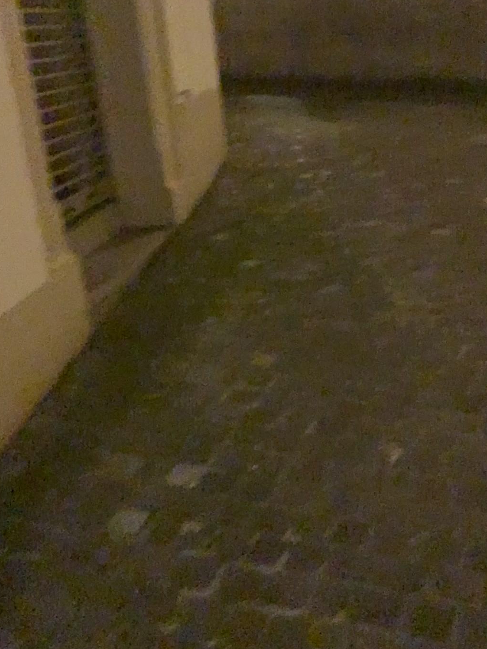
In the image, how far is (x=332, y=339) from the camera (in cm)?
271

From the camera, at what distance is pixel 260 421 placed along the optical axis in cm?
229

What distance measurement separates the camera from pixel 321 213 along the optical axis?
13.0ft

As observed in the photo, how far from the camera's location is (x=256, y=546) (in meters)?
1.84

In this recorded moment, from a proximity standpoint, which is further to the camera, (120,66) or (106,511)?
(120,66)

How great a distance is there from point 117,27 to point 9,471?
2340mm

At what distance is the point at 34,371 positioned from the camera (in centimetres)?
253

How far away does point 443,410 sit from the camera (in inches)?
89.1

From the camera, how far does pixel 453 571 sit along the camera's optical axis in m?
1.71

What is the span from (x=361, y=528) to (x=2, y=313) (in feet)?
4.04

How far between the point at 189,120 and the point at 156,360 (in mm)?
2112

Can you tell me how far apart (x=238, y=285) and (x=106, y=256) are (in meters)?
0.71

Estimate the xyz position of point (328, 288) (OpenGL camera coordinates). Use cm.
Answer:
(34, 15, -309)

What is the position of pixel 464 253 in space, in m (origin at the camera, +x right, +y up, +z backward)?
(0.97, 0.31, -3.31)

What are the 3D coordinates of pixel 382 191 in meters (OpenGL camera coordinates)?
(0.77, 0.74, -4.21)

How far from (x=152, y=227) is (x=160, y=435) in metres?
1.87

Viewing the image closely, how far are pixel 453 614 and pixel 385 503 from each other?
362 mm

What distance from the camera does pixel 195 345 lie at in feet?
9.01

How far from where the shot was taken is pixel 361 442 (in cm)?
216
